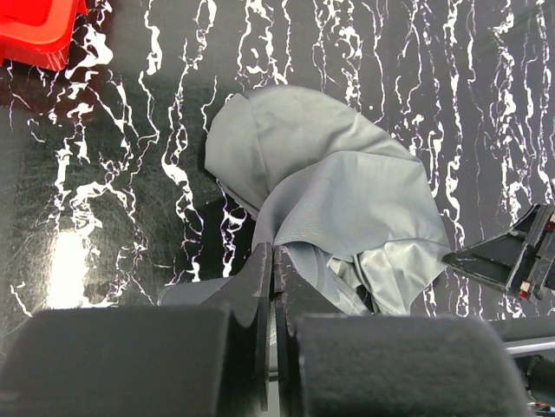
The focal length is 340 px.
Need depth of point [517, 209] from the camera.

54.1 cm

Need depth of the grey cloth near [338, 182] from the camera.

37.8 cm

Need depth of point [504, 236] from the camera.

38.8 cm

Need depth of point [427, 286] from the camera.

43.6 cm

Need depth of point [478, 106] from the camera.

52.5 cm

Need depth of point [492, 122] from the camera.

53.4 cm

